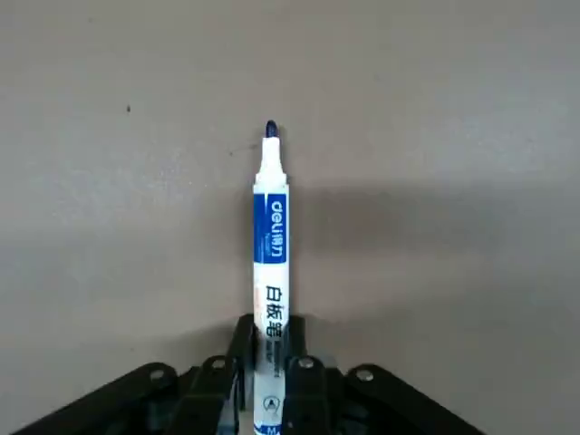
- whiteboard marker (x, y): (272, 217)
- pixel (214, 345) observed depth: 15.5 centimetres
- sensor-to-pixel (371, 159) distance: 15.4 centimetres
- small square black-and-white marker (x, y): Small square black-and-white marker not found
